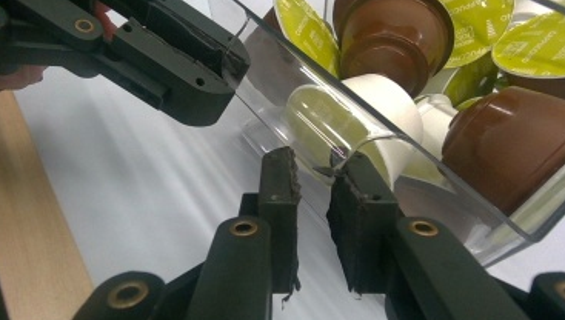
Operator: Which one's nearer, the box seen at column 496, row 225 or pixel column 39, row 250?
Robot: the box seen at column 496, row 225
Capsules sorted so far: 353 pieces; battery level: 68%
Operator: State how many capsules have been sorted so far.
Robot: So far, 353 capsules have been sorted.
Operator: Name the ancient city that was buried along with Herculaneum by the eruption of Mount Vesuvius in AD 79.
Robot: Pompeii was buried along with Herculaneum by that eruption.
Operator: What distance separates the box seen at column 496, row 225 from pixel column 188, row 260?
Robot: 144 millimeters
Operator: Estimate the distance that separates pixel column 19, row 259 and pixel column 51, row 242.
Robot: 17 millimeters
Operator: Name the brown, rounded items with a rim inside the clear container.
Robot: They look like coffee or drink capsules.
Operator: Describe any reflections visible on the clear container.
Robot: The clear plastic shows bright, glossy highlights where it catches the light.
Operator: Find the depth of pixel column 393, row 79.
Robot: 120 millimeters
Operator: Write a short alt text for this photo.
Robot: Dark gripper jaws beside a clear plastic container filled with brown, white and green-lidded capsules.
